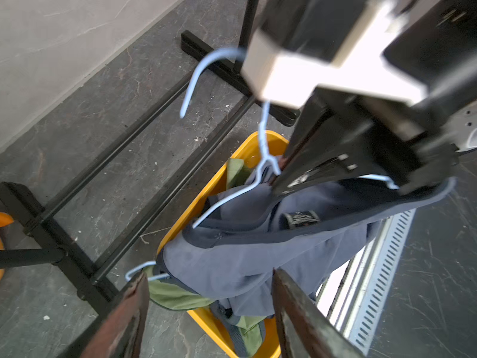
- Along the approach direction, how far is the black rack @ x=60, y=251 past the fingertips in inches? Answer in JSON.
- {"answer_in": 7.9}
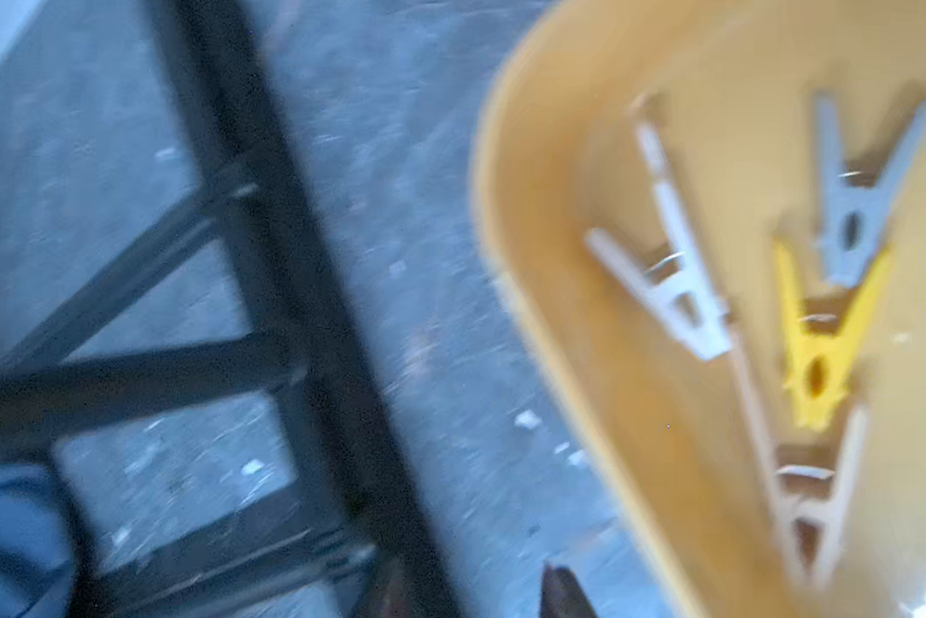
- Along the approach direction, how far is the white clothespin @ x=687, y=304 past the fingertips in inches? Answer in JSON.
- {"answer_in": 4.5}
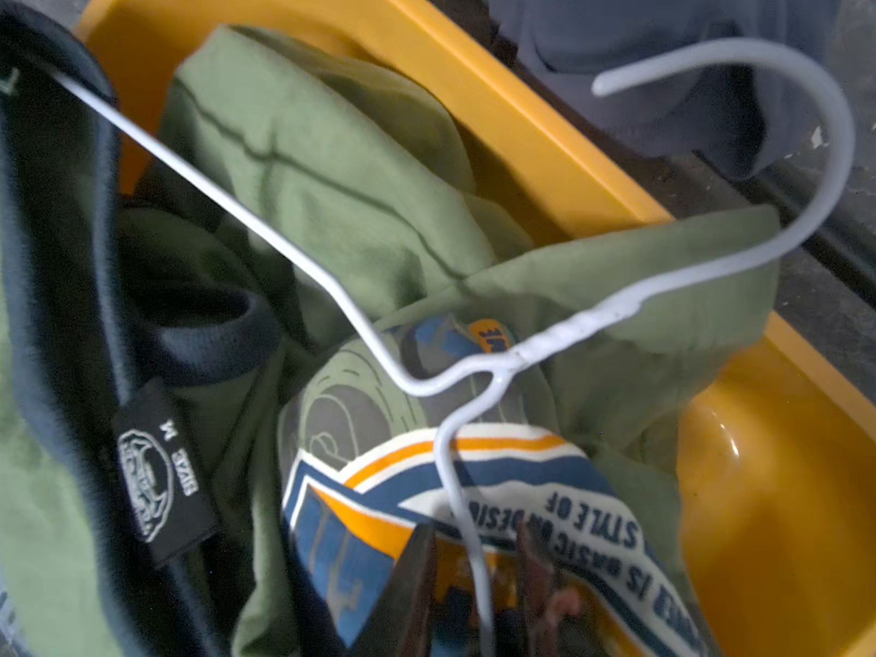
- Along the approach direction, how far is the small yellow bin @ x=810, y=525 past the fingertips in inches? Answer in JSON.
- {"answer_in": 1.7}
